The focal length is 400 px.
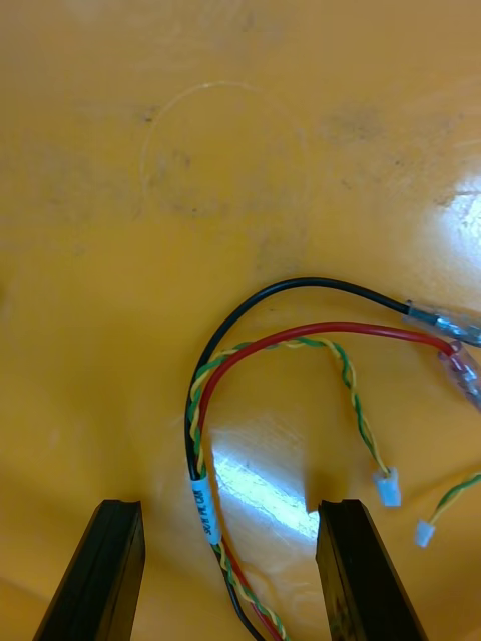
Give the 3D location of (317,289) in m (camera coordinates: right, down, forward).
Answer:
(0.018, -0.006, 0.083)

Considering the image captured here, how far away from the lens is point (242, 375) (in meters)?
0.091

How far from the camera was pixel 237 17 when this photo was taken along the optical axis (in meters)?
0.066

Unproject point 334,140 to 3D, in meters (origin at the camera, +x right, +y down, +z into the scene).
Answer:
(0.019, -0.033, 0.073)

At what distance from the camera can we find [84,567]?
0.262ft

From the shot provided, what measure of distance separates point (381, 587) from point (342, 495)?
0.029 meters

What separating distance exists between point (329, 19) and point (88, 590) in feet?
0.368

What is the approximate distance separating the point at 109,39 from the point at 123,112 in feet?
0.037

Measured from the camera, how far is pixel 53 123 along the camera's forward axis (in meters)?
0.072

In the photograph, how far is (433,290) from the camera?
8.3 cm

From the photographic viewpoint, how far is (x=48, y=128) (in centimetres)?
7.2

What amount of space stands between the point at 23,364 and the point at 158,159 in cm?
5.5

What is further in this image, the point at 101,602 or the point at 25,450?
the point at 25,450

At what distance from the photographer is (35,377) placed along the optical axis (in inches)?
3.60

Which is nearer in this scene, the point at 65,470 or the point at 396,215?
the point at 396,215

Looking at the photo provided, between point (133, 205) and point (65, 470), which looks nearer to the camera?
point (133, 205)

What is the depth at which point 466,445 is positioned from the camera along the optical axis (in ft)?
0.321

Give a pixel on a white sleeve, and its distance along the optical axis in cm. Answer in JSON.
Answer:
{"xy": [204, 506], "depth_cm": 9.7}
